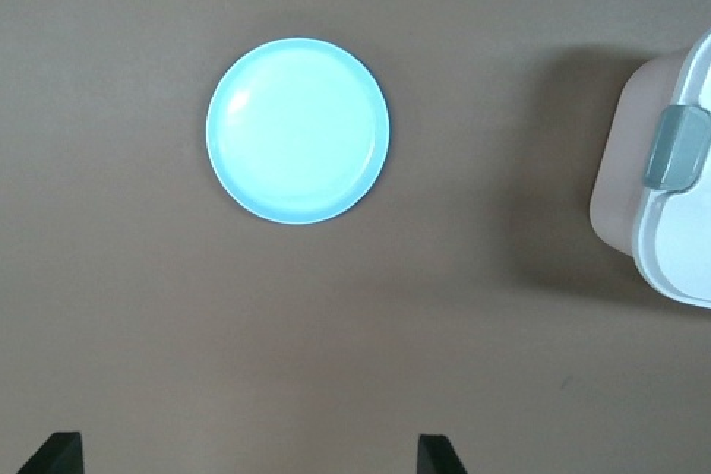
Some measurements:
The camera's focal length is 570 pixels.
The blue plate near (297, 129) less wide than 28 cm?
Yep
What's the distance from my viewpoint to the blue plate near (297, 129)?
58.6 cm
